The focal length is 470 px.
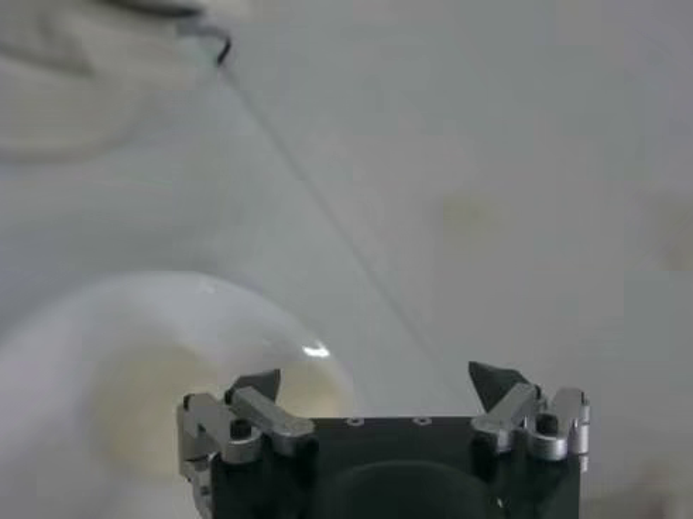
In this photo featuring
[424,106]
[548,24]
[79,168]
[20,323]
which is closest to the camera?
[20,323]

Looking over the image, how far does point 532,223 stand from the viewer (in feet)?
1.689

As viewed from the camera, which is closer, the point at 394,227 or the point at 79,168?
the point at 79,168

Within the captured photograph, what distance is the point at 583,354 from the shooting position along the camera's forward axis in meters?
0.524

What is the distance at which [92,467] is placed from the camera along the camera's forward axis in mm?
262

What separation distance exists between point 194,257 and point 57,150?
5.17 inches

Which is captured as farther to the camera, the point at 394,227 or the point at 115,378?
the point at 394,227

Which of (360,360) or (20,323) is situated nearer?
(20,323)

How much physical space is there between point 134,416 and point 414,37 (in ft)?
1.534

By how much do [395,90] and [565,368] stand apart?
0.382 meters

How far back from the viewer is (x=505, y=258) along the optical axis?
21.16 inches

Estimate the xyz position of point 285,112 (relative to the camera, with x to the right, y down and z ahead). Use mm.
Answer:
(-79, -193, 616)

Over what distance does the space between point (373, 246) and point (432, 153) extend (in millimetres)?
141

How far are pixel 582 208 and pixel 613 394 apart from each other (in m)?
0.219

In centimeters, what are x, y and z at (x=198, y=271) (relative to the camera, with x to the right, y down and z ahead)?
(-13.0, 1.1, 41.2)

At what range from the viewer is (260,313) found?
397mm

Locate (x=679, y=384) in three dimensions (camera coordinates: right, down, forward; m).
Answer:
(0.359, 0.135, 0.486)

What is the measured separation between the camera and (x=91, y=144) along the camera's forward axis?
36.6cm

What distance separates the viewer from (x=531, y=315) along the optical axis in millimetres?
541

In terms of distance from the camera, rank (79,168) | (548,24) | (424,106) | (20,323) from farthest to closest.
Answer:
(424,106), (548,24), (79,168), (20,323)

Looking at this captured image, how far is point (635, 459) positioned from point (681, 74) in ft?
1.372

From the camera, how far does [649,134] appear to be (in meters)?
0.446

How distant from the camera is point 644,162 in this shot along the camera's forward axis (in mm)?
454
